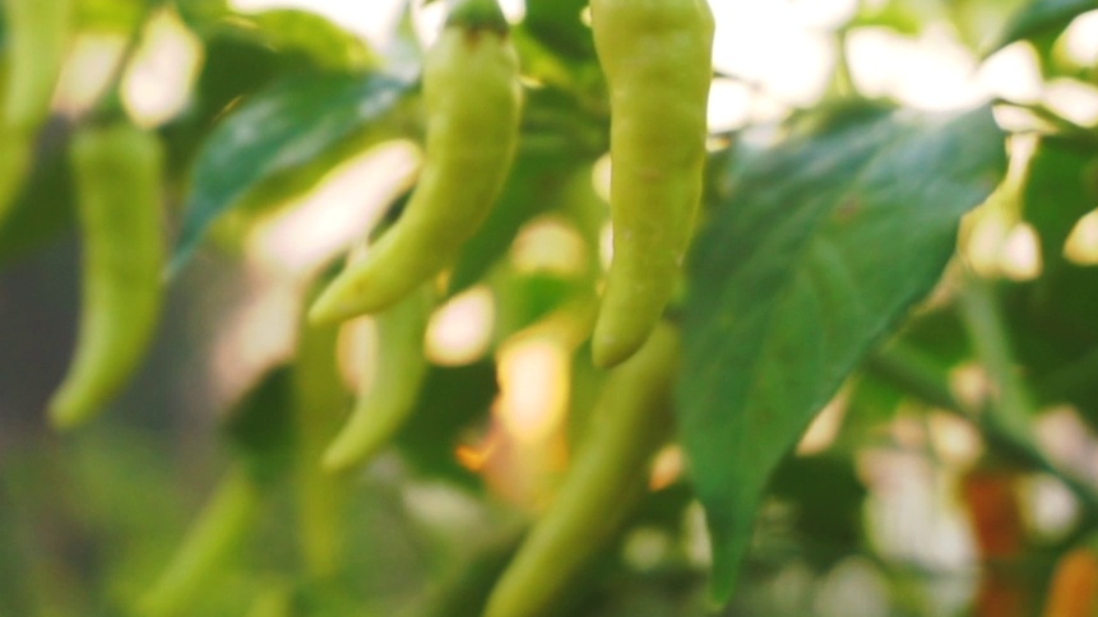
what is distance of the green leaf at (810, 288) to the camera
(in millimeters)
The green leaf at (810, 288) sits about 360mm away.

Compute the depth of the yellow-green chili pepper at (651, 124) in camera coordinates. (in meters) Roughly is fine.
I'd estimate 0.32m.

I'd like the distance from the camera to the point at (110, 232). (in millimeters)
515mm from the camera.

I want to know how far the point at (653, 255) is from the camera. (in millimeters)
Somewhere near 321mm.

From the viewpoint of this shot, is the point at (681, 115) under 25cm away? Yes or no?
no

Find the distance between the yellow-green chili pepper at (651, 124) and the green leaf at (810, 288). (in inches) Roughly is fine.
I get 2in.

